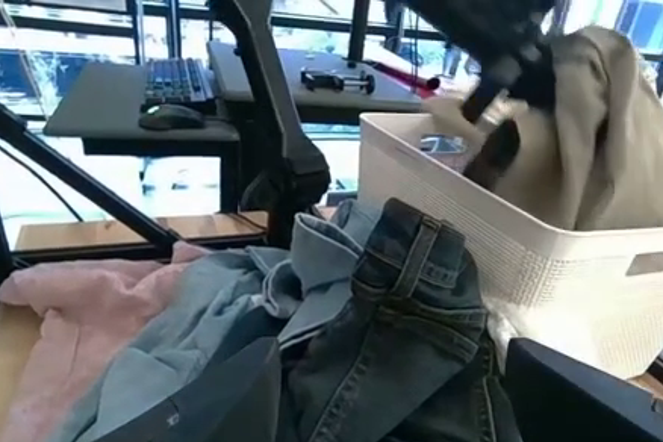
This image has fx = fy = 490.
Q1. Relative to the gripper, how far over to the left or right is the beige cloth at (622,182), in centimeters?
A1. 22.4 centimeters to the right, roughly.

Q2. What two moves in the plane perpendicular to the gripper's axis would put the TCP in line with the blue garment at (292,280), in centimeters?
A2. Shift 7.2 centimeters to the left and 12.2 centimeters down.

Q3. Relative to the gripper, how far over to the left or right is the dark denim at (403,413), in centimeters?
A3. 2.1 centimeters to the right, roughly.

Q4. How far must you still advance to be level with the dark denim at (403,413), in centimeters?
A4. It's 17.4 centimeters.

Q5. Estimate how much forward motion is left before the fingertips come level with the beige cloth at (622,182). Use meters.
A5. About 0.334 meters along the axis.

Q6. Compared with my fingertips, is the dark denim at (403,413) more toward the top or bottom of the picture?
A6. The dark denim at (403,413) is nearer the bottom of the picture than the fingertips.

